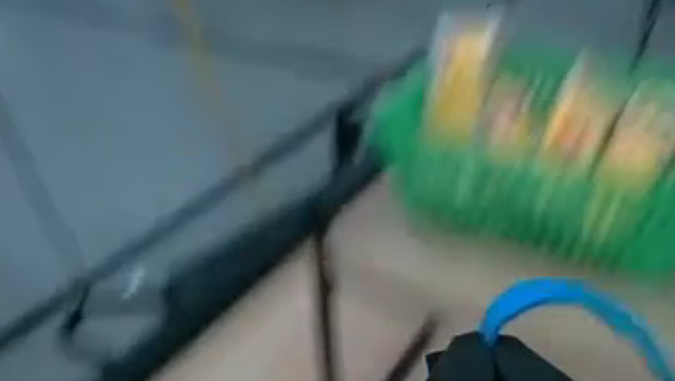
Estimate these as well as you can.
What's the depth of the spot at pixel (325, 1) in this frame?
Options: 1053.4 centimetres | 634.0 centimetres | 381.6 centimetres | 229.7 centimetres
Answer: 381.6 centimetres
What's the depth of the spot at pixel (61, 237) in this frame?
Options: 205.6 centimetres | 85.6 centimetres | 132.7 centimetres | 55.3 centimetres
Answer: 205.6 centimetres
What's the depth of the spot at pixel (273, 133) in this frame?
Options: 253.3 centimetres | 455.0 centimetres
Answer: 253.3 centimetres
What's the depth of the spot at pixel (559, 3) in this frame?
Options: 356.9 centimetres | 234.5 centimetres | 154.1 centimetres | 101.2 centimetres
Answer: 356.9 centimetres
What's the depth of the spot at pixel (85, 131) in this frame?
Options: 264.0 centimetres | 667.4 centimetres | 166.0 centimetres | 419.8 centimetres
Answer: 264.0 centimetres
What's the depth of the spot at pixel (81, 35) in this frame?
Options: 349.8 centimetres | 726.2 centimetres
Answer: 349.8 centimetres
